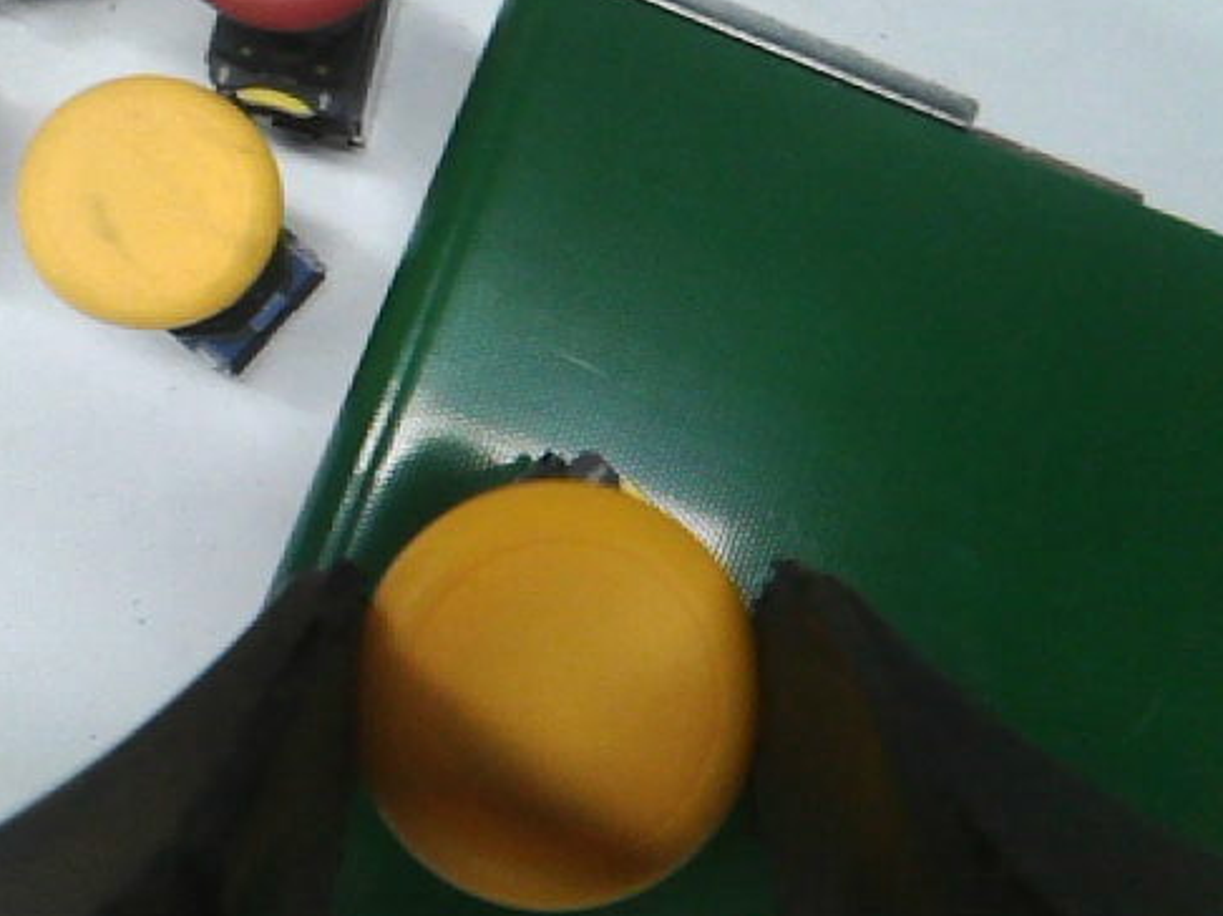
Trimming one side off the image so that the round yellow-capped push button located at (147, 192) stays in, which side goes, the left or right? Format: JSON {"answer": "right"}
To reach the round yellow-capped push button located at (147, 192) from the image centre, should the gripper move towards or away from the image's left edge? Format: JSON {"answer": "towards"}
